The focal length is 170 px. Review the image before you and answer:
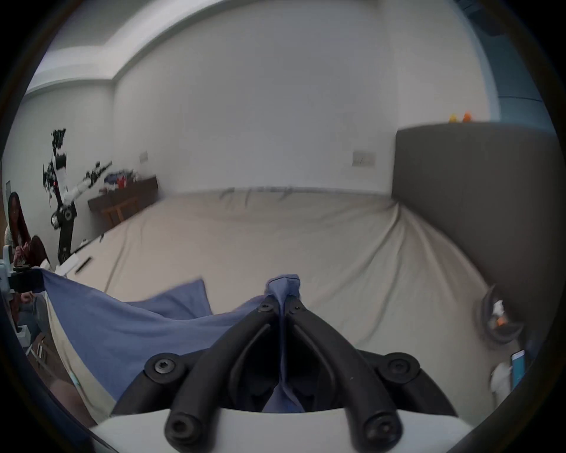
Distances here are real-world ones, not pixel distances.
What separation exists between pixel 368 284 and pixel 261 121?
1215 mm

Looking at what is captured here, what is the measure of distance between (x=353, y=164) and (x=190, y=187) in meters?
1.430

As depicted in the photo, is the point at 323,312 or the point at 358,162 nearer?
the point at 323,312

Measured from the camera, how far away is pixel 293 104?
983 millimetres

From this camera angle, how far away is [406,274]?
38.3cm

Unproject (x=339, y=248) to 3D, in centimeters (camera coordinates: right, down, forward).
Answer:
(18.7, 7.0, 52.9)

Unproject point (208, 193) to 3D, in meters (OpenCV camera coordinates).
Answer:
(-0.628, -0.279, 1.307)

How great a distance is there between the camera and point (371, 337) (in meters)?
0.248

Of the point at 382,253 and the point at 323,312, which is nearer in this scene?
the point at 323,312

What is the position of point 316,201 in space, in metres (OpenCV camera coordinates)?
(0.198, -0.150, 0.971)

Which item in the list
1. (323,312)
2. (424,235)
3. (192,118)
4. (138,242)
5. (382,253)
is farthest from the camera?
(192,118)

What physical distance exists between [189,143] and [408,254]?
5.550 feet

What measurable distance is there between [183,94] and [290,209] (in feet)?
4.762

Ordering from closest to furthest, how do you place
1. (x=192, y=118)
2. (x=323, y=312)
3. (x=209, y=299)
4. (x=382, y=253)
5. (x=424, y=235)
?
(x=323, y=312) → (x=209, y=299) → (x=382, y=253) → (x=424, y=235) → (x=192, y=118)

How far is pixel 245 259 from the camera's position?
50.3 centimetres

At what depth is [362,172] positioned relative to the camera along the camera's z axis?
1.107 meters

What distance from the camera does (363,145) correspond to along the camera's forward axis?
3.337 ft

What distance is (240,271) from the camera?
0.454 meters

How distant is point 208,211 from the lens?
916mm

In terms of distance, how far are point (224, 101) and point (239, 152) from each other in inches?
18.06

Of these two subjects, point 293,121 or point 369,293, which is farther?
point 293,121

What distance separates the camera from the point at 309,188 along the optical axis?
1240 millimetres

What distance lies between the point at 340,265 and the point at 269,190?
909mm
